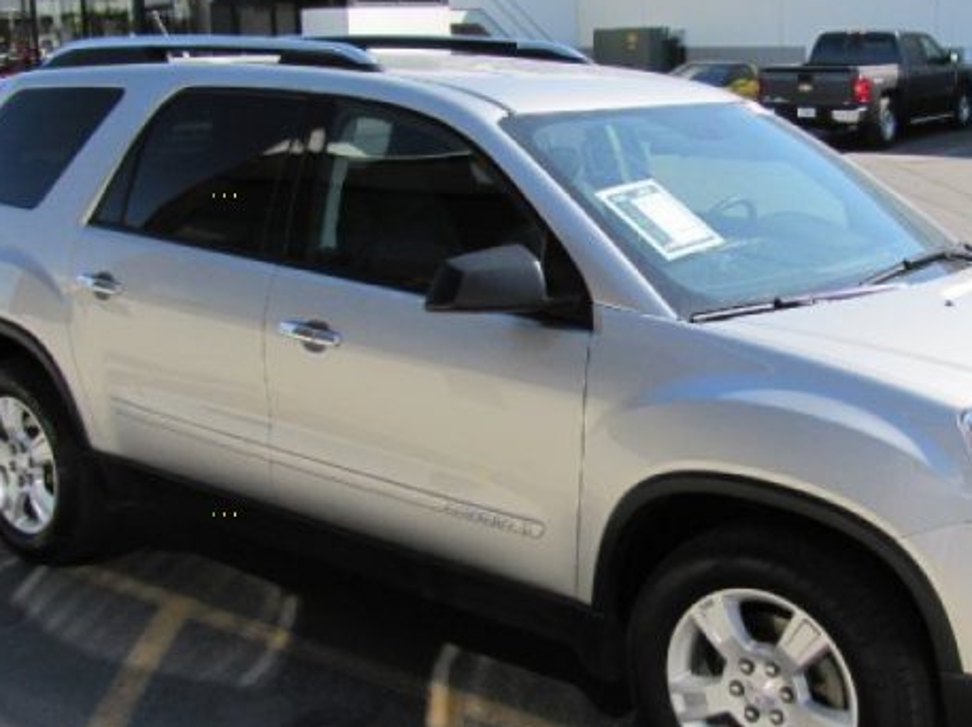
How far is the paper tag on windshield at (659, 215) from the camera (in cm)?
370.1
